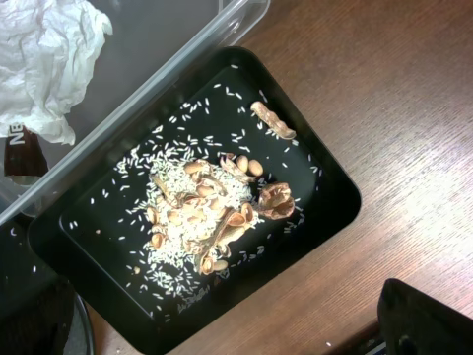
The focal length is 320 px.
From the fingertips, how far forward (along the gripper axis) is the tissue? (Unit: centimeters)
Answer: 18.5 cm
Could you tell me the side and height adjustment to line the gripper up with the tissue? (Unit: centimeters)
Answer: 15.7 cm to the left, 6.2 cm up
